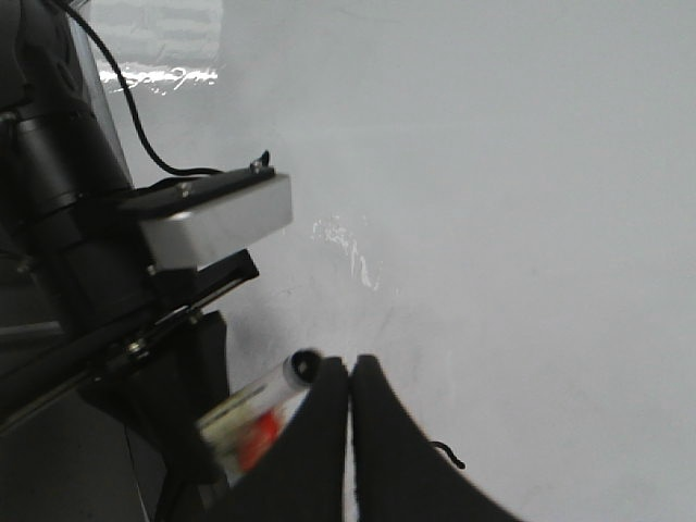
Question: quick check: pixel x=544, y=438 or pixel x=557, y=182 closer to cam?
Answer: pixel x=544, y=438

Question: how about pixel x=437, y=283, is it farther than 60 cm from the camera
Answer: no

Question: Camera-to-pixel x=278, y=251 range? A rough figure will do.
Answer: approx. 38 cm

